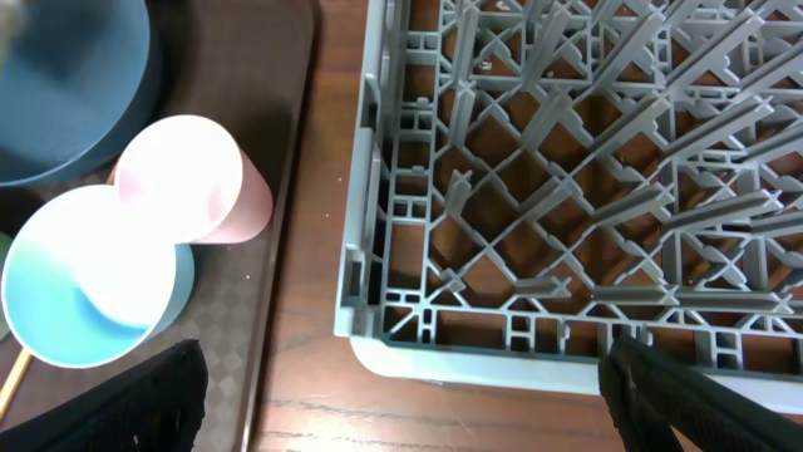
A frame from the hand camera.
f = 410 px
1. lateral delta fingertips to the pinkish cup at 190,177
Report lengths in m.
0.140 meters left
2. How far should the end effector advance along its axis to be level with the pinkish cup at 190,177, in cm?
Approximately 18.6 centimeters
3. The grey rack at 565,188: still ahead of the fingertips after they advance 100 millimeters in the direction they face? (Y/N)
Y
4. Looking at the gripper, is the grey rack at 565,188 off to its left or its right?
Right
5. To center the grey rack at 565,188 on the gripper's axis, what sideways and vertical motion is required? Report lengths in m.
0.113 meters right, 0.022 meters down
